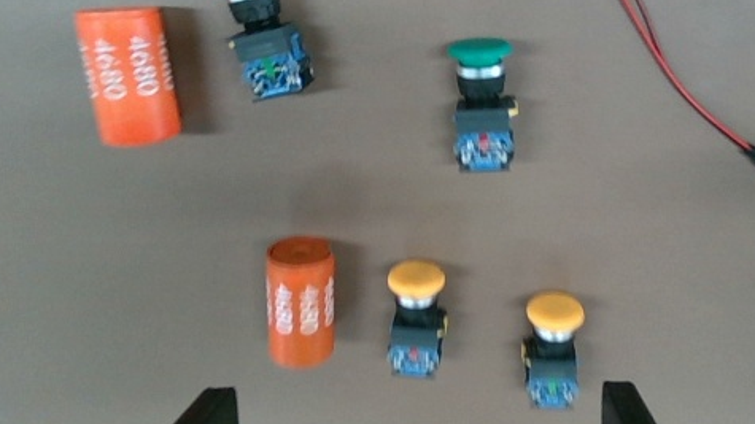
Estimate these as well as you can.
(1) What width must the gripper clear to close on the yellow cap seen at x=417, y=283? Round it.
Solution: 4cm
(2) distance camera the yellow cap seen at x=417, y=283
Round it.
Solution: 41cm
